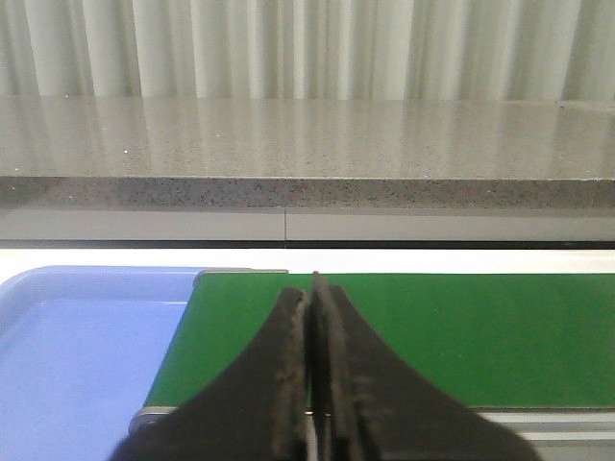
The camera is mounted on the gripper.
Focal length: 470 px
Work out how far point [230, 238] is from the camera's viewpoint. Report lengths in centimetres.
Depth: 60.5 cm.
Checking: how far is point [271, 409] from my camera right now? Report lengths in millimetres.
Maybe 66 mm.
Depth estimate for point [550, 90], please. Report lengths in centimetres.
Somewhere near 103.3 cm.
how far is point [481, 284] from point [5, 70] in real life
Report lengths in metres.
Roughly 1.103 m in a straight line.
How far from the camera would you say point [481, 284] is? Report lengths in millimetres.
Looks like 385 mm.
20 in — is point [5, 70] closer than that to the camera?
No
